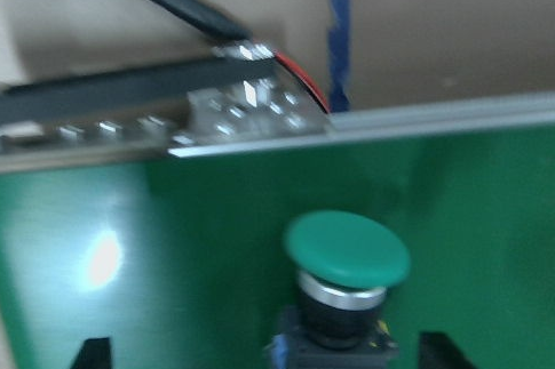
Operator: wondering how long the green-capped button near (347, 249) is
Robot: Roughly 43 millimetres at its longest.
Operator: width of the green-capped button near (347, 249)?
Robot: Around 25 millimetres, I'd say.
